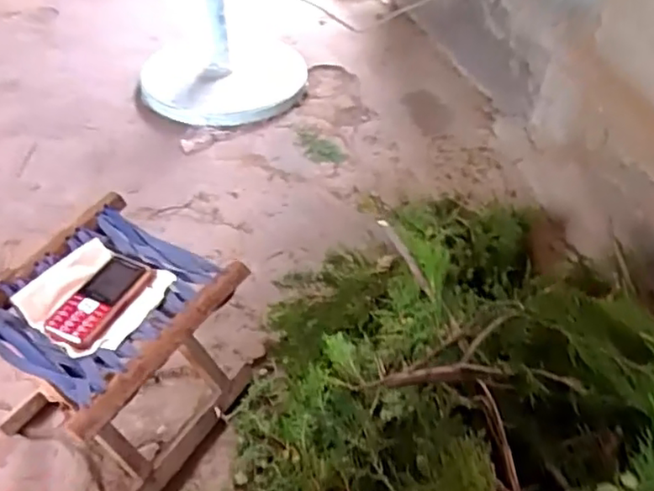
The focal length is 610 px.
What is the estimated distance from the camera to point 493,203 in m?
1.062

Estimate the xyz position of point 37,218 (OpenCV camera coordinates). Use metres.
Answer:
(-0.505, -0.048, 1.067)

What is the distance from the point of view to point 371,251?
40.35 inches

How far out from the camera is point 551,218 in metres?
1.103

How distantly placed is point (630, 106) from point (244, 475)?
2.592 ft

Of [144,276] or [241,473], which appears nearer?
[144,276]

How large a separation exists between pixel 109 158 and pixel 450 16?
34.60 inches

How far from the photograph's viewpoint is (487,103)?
53.67 inches

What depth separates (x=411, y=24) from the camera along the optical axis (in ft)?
5.266

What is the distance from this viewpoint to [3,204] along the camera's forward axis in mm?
1090

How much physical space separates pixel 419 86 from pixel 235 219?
1.844 feet

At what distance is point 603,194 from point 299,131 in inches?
23.98

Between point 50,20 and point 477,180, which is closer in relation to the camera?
point 477,180

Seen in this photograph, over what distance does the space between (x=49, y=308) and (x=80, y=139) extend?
0.718 m

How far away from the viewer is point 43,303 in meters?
0.664

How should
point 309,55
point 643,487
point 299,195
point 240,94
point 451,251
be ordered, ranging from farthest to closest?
point 309,55 → point 240,94 → point 299,195 → point 451,251 → point 643,487

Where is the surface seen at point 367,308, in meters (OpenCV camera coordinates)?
(0.061, 0.094, 0.911)

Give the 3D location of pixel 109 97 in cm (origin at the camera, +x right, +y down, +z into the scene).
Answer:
(-48.2, -32.7, 135.9)

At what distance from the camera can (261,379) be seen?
0.880 m

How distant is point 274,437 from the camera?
0.808 m

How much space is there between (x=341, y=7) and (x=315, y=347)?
129.0 centimetres

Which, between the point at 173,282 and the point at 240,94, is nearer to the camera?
the point at 173,282

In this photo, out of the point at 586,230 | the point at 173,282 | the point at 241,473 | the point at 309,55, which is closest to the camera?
the point at 173,282
